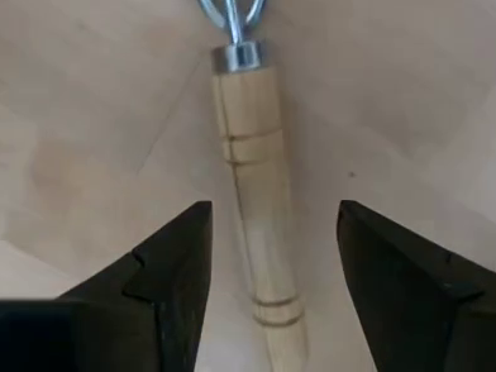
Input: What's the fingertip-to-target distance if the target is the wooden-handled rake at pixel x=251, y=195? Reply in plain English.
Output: The gap between the jaw tips and the wooden-handled rake at pixel x=251, y=195 is about 0.013 metres.
